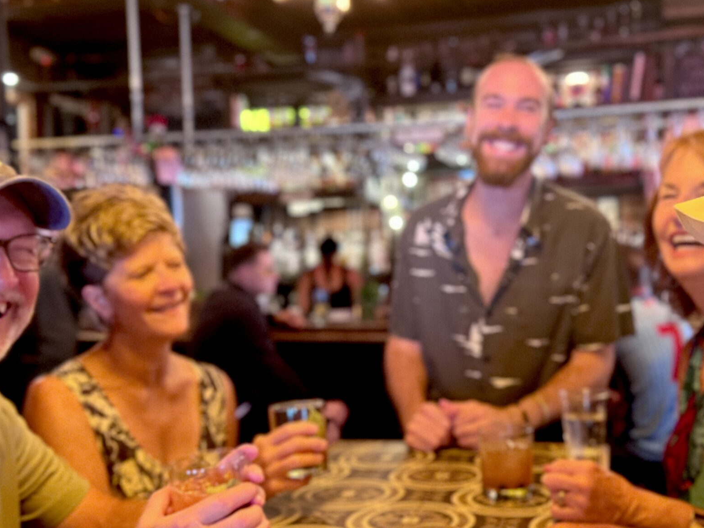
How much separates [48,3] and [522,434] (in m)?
6.26

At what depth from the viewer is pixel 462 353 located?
2.75 metres

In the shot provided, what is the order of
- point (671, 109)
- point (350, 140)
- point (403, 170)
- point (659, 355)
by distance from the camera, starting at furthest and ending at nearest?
point (403, 170)
point (350, 140)
point (671, 109)
point (659, 355)

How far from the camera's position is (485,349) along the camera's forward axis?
8.89 feet

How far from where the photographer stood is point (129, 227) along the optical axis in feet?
6.69

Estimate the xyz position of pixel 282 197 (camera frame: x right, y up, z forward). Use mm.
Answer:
(-793, 762, 9315)

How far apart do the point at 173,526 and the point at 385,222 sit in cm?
788

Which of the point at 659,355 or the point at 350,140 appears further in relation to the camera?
the point at 350,140

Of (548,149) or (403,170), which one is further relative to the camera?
(403,170)

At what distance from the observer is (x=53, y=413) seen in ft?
6.12

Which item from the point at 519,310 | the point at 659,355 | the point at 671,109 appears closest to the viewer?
the point at 519,310

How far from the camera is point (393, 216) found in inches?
334

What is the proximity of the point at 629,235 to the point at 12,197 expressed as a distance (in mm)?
6710

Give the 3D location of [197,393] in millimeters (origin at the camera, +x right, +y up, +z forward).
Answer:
(-422, -358, 2186)

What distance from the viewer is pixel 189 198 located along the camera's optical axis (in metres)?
8.86

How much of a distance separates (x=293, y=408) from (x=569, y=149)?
3407 millimetres

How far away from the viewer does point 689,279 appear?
6.08ft

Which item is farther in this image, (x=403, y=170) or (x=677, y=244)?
(x=403, y=170)

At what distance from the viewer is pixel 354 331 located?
5150 millimetres

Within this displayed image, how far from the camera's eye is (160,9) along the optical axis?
6271mm

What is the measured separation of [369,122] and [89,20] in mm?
3222

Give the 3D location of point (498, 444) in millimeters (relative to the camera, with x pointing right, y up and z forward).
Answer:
(342, -422, 1811)

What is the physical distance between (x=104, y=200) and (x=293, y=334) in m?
3.08
